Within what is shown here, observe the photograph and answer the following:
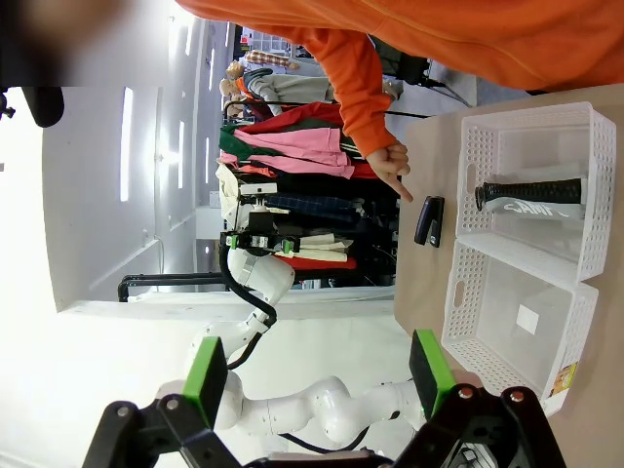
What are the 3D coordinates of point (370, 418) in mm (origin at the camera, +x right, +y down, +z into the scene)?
(155, 509, 918)

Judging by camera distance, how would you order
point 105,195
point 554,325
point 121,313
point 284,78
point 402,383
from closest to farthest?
point 554,325, point 402,383, point 121,313, point 105,195, point 284,78

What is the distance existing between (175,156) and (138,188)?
1396 mm

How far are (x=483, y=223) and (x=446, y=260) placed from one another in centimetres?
19.1

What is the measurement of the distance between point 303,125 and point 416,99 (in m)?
1.329

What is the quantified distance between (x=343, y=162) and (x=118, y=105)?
7.684 feet

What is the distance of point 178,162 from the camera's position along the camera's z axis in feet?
15.936

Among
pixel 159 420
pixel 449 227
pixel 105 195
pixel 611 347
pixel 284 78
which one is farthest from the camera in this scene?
pixel 284 78

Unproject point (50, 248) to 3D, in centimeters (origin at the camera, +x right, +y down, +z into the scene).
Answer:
(-164.0, 4.6, 175.5)

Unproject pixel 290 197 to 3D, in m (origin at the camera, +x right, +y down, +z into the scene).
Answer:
(-0.141, -0.237, 1.928)

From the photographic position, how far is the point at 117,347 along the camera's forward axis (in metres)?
1.807

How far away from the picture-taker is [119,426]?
0.076 metres

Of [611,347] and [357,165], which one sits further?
[357,165]

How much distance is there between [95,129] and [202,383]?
2985mm

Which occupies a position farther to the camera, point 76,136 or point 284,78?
point 284,78

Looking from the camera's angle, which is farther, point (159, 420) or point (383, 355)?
point (383, 355)

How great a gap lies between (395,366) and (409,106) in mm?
2096

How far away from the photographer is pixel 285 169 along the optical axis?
185.3 centimetres

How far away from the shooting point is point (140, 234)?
11.510 ft

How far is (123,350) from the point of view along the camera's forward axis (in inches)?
71.35

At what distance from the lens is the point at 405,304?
98.6cm

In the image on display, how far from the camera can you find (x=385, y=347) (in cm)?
211.2

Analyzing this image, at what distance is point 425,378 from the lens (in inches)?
4.33
